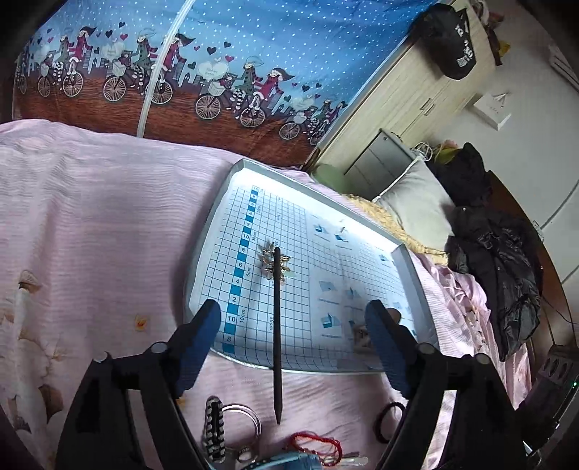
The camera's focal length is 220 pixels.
Estimate how far from the lens the surface at (400,104) is. Round it.
=> About 88 centimetres from the camera.
Is the gap between the camera and the surface at (351,241) smaller than 20 centimetres? (yes/no)
=> No.
Estimate depth: the surface at (222,89). Round it.
=> 59 centimetres from the camera.
From the surface at (222,89), how far is the surface at (336,276)? Round it.
=> 70 centimetres or so.
How far is the surface at (303,197) from where the picture was taken? Round it.
=> Close to 34 centimetres.
